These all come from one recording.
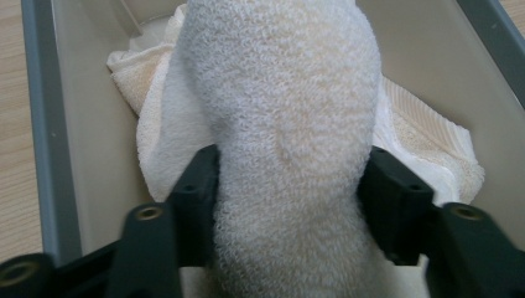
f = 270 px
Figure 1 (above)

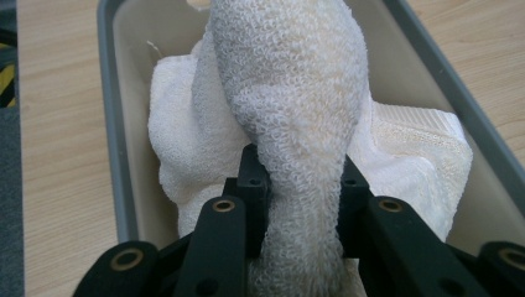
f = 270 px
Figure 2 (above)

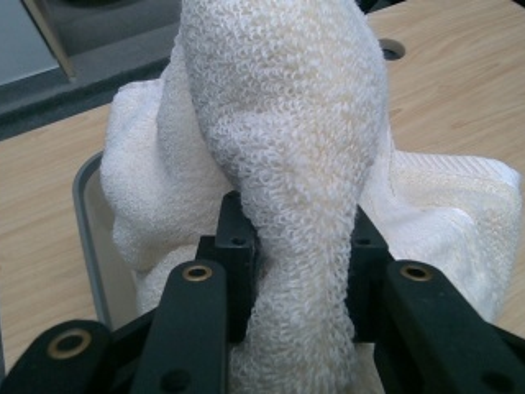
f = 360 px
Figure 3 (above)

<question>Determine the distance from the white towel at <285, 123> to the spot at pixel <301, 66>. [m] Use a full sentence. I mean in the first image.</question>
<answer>The 3D distance between the white towel at <285, 123> and the spot at pixel <301, 66> comes to 0.019 m.</answer>
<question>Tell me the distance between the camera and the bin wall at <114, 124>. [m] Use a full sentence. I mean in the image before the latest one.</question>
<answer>The camera sees the bin wall at <114, 124> at a depth of 0.138 m.</answer>
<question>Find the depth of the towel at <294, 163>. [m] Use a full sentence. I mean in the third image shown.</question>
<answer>Measured from the camera, the towel at <294, 163> is 0.082 m away.</answer>
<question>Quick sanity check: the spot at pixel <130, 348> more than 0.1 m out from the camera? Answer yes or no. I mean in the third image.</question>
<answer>No</answer>
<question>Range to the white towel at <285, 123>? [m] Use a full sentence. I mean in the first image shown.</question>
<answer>Judging by eye, the white towel at <285, 123> is 0.084 m from the camera.</answer>
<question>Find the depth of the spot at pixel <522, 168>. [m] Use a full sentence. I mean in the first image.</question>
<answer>The distance between the lens and the spot at pixel <522, 168> is 0.122 m.</answer>
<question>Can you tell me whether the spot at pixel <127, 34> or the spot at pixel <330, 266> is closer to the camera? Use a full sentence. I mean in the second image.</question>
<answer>Comparing how far the spot at pixel <127, 34> and the spot at pixel <330, 266> are from the camera, the nearer is the spot at pixel <330, 266>.</answer>
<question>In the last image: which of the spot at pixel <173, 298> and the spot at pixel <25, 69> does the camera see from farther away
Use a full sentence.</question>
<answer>Of the two, the spot at pixel <173, 298> and the spot at pixel <25, 69>, the farther is the spot at pixel <25, 69>.</answer>
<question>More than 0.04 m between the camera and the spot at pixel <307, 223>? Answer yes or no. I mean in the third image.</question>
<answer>Yes</answer>
